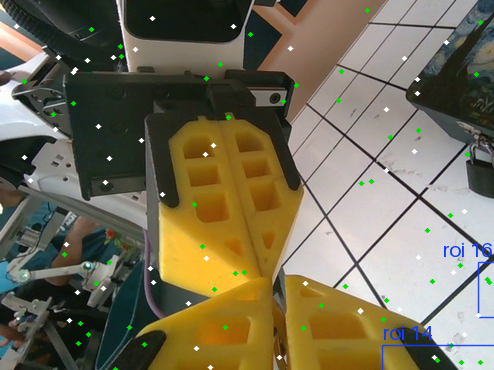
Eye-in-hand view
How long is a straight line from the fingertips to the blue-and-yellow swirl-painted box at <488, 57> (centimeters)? Looks like 27.8 cm.
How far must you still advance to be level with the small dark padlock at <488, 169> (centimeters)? Approx. 17.6 cm.
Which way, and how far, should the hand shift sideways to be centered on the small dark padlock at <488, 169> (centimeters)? Approximately 17.5 cm to the right.
